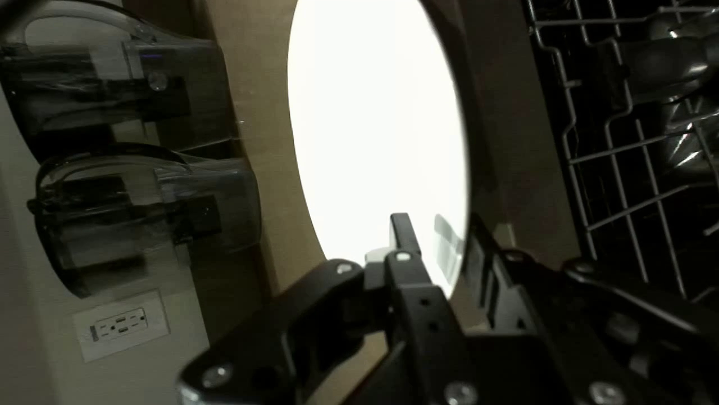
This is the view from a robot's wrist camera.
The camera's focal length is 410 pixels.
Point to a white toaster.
not in frame
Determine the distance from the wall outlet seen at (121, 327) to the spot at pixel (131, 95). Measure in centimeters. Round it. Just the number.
36
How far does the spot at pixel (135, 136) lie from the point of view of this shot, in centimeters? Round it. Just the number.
59
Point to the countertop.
(258, 102)
